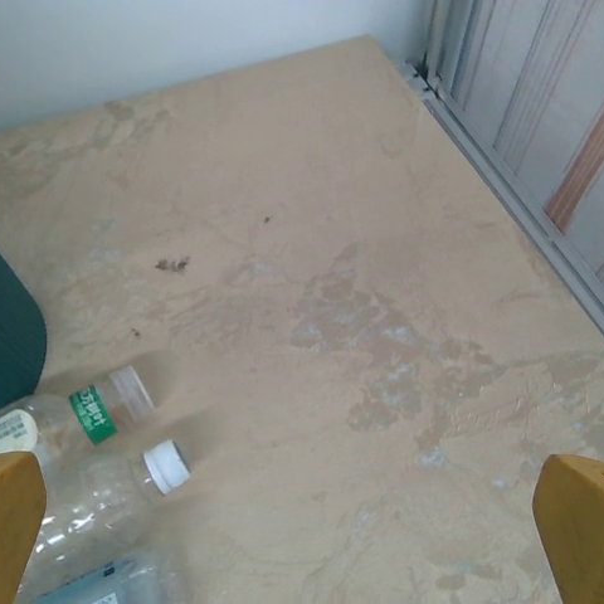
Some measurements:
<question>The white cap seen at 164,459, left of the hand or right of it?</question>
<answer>left</answer>
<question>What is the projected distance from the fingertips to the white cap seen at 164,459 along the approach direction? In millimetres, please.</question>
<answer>170</answer>
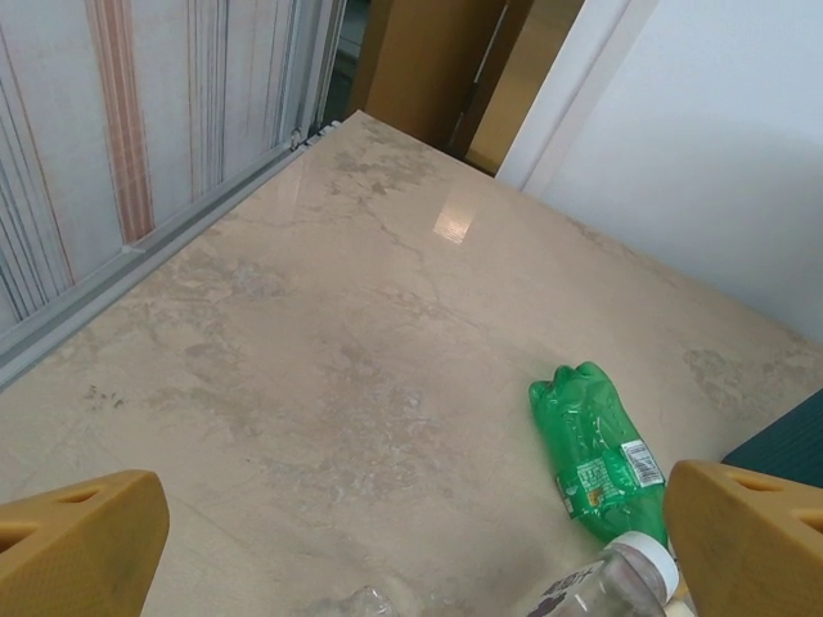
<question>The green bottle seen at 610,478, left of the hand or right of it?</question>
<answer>right</answer>
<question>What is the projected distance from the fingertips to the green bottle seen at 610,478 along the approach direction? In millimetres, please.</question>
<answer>187</answer>
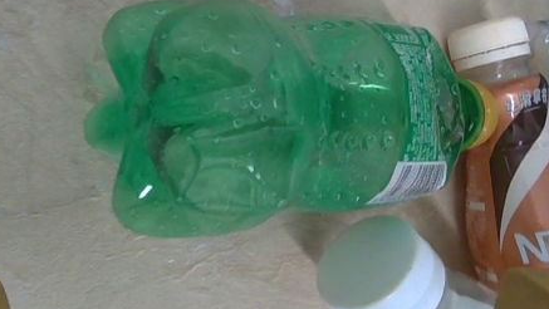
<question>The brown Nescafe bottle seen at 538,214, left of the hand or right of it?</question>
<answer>right</answer>
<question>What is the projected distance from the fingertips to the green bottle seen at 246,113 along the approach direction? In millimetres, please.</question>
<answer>26</answer>
